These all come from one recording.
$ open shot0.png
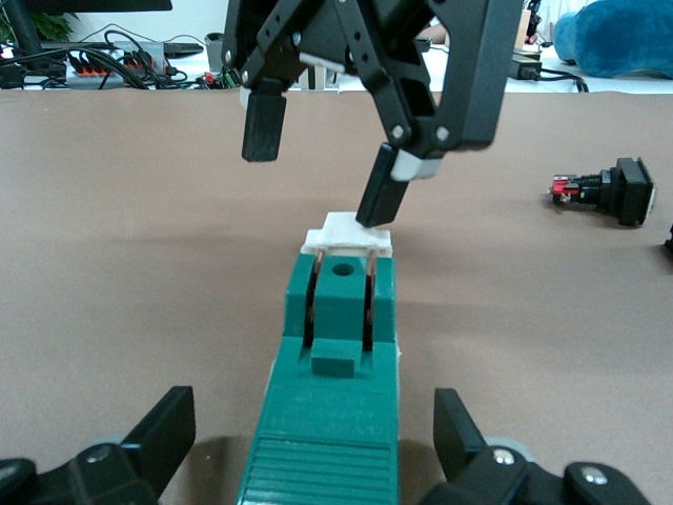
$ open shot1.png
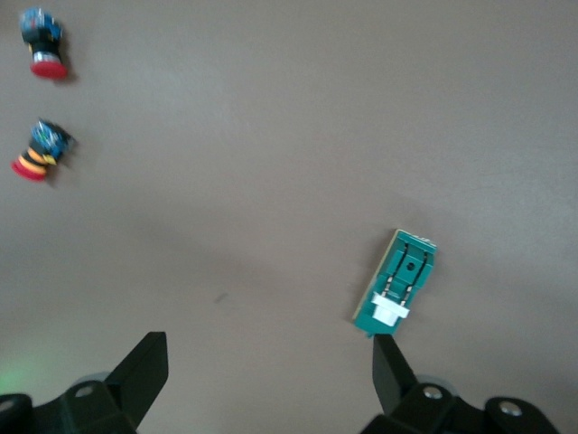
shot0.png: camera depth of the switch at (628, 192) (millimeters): 268
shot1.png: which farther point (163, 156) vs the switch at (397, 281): point (163, 156)
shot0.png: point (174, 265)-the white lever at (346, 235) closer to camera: white lever at (346, 235)
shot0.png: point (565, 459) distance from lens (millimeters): 144
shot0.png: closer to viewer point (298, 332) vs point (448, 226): point (298, 332)
